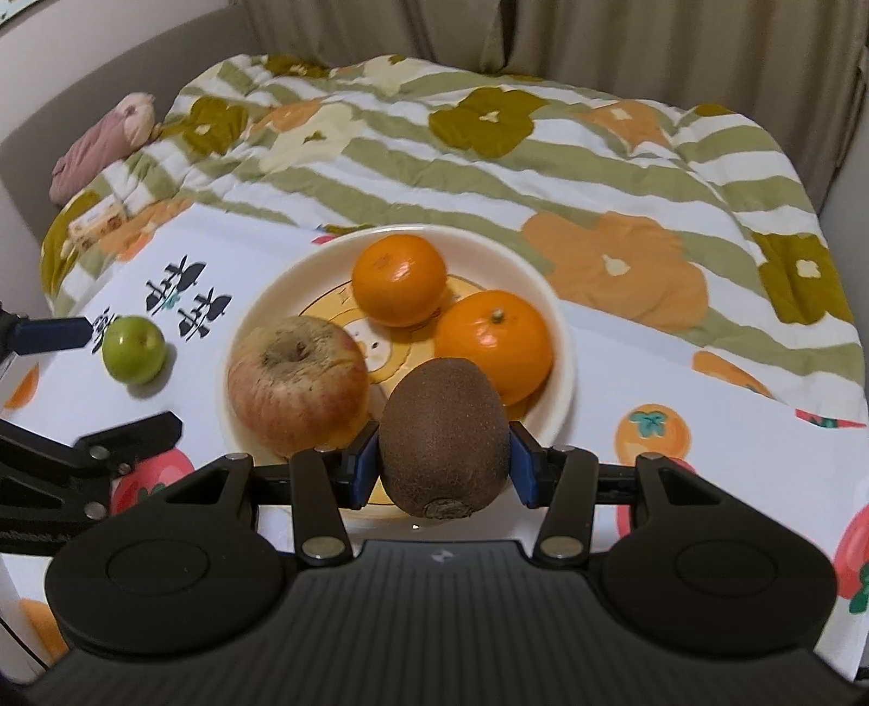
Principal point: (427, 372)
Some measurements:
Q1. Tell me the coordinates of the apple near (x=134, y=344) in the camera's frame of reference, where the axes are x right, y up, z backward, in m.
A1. [-0.215, -0.007, -0.226]

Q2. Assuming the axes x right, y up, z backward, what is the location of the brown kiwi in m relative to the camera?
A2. [0.001, -0.028, -0.118]

